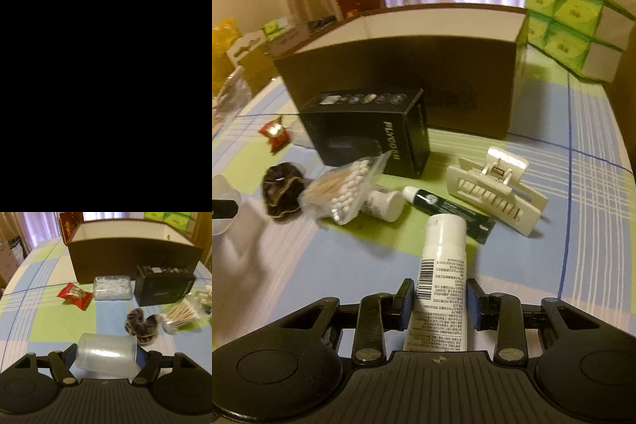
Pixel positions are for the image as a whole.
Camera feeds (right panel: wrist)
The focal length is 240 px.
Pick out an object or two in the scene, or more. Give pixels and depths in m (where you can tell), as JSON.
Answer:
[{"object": "black carton", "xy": [368, 130], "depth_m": 0.206}, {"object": "white tube", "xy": [441, 277], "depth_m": 0.128}, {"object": "dark green tube", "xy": [456, 212]}]

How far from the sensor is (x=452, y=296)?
0.123 m

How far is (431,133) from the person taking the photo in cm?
28.0

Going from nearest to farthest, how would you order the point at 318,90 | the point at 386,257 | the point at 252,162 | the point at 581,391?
the point at 581,391 → the point at 386,257 → the point at 318,90 → the point at 252,162

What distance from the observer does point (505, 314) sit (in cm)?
7.7

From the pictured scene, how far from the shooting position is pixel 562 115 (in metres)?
0.277

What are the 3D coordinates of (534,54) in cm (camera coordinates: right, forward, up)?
(22.8, 40.5, 34.5)

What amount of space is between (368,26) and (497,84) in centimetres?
39.4

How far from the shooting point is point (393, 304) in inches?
3.87

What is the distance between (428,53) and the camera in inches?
7.88

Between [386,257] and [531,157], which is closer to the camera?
[386,257]

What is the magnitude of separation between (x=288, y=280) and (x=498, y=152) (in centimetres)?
21.6

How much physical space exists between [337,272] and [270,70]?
1304mm

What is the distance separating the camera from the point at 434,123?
0.913 feet

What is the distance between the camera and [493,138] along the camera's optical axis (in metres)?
0.263

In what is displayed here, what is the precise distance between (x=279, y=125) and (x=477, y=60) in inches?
11.86

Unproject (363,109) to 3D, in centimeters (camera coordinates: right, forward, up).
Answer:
(-5.3, 19.3, 8.8)

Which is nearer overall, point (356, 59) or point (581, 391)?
point (581, 391)
